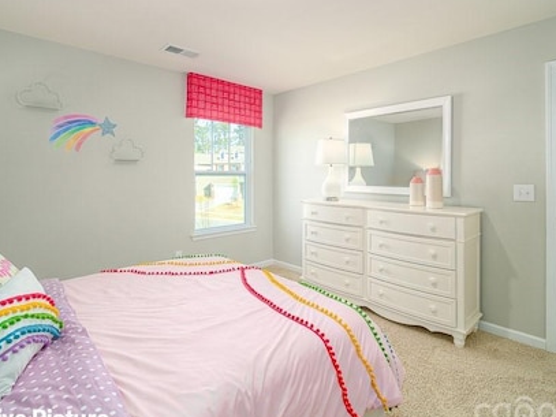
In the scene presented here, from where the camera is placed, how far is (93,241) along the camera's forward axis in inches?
125

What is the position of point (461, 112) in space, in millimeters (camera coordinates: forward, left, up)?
(2860, -1538, 805)

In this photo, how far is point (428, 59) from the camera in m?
3.02

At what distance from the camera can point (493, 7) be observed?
7.39 ft

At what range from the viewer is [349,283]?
128 inches

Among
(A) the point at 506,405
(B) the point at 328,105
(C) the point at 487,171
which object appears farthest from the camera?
(B) the point at 328,105

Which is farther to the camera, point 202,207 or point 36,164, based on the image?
point 202,207

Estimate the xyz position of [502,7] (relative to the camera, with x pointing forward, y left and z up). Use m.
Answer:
(2.25, -1.49, 1.34)

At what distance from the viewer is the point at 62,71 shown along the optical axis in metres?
2.90

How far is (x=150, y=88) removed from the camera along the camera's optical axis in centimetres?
343

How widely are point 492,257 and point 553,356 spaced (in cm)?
75

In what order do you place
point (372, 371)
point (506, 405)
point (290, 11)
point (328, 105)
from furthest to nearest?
point (328, 105) → point (290, 11) → point (506, 405) → point (372, 371)

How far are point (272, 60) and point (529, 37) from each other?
6.72ft

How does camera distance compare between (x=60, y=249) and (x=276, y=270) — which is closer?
(x=60, y=249)

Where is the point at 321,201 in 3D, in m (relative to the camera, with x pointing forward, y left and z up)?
(3.48, -0.45, 0.07)

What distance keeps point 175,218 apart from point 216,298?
2195 millimetres

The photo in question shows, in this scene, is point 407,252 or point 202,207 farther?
point 202,207

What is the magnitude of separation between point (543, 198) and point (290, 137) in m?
2.72

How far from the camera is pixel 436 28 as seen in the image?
8.38 feet

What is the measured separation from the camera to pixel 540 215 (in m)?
2.50

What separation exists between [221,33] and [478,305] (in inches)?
118

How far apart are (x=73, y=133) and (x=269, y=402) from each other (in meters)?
2.89

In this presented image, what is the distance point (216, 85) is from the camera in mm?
3867
